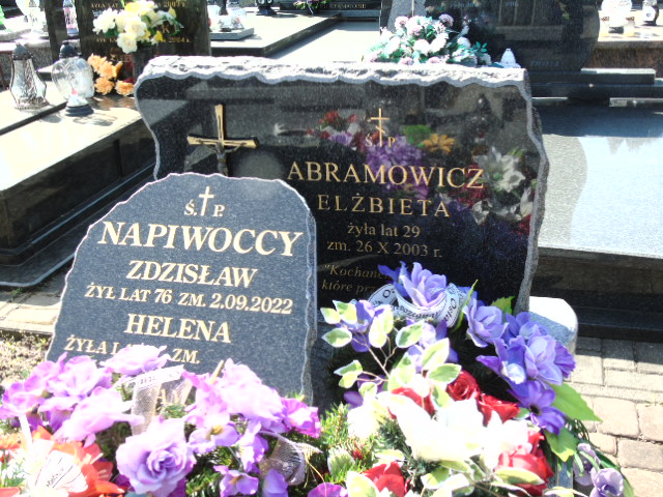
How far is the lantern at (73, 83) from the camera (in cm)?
382.0
